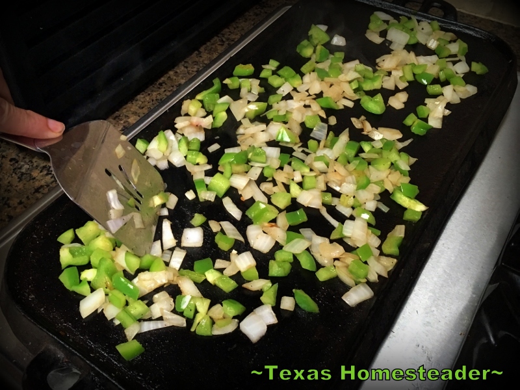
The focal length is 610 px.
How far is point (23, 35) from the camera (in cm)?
44.1
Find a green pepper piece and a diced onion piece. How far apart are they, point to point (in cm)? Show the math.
Green pepper piece: pixel (407, 201), depth ≈ 48.3 cm
Diced onion piece: pixel (357, 294), depth ≈ 44.1 cm
Difference in the image plane ≈ 8.1 cm
Depth difference = 48.3 − 44.1 = 4.2 cm
Straight-line distance = √(difference in the image plane² + depth difference²) = √(8.1² + 4.2²) = 9.1 cm
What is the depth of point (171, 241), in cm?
47.1
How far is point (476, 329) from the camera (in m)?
0.413
